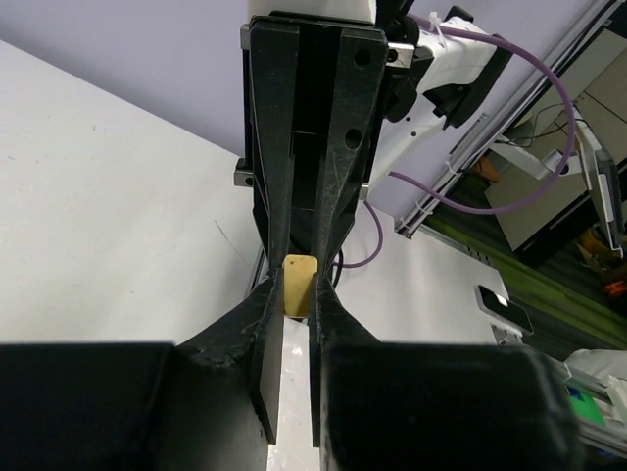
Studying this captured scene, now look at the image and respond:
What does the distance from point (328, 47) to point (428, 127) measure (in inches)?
14.86

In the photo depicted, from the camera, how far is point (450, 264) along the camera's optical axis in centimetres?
91.0

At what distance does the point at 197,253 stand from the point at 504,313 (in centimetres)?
67.9

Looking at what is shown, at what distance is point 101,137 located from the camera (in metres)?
0.639

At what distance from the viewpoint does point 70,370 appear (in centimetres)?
3.2

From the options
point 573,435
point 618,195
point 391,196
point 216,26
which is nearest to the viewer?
point 573,435

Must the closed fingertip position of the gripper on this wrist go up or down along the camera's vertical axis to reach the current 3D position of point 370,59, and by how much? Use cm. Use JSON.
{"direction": "up", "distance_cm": 9.3}

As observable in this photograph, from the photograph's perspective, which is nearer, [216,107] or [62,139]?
[62,139]

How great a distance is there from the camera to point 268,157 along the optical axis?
0.170 m

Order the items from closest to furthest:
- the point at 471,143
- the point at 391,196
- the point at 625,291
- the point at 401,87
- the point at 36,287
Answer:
the point at 401,87
the point at 36,287
the point at 471,143
the point at 391,196
the point at 625,291

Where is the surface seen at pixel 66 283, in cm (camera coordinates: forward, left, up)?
(44.4, 28.9, -5.1)

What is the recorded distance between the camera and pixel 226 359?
0.067 metres

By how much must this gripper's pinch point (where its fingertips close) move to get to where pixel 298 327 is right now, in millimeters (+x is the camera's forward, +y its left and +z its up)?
(412, 16, -112)

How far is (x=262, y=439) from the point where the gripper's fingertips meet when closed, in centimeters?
6.6

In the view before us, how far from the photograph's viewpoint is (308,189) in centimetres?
21.6

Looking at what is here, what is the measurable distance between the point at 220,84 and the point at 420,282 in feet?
1.838

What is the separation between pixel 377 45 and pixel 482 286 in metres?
0.861

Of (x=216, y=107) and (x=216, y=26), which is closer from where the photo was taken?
(x=216, y=26)

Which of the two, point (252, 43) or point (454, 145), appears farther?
point (454, 145)

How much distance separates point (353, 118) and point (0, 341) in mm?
417

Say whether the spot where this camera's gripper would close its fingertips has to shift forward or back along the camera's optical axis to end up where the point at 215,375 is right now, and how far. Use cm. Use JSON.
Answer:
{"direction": "back", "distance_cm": 10.0}

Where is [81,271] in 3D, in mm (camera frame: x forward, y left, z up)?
(464, 282, -39)

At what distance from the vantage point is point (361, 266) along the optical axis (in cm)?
73.5

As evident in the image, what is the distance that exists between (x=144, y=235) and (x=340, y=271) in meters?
0.321

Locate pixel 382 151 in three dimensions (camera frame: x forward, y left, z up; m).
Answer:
(0.523, -0.094, 0.119)

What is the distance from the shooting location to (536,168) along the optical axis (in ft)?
2.533

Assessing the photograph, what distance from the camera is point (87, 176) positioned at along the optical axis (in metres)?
0.569
